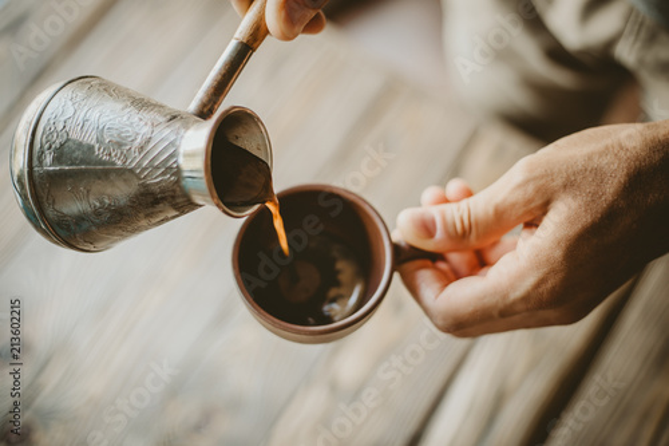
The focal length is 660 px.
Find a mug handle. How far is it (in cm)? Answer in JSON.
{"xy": [411, 253], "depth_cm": 31.4}
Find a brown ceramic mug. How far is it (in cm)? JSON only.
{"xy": [303, 236], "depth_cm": 34.9}
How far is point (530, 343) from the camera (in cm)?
34.8
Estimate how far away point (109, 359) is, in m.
0.332
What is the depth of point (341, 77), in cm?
38.0
